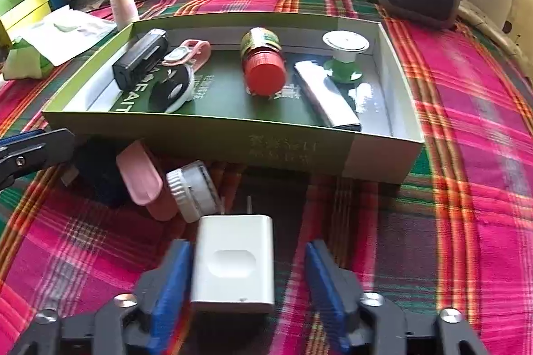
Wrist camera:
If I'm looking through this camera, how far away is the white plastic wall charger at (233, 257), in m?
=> 0.108 metres.
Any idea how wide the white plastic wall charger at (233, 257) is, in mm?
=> 32 millimetres or so.
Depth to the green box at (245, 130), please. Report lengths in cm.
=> Around 13.4 centimetres.
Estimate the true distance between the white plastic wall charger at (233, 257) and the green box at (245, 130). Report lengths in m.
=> About 0.061 metres.
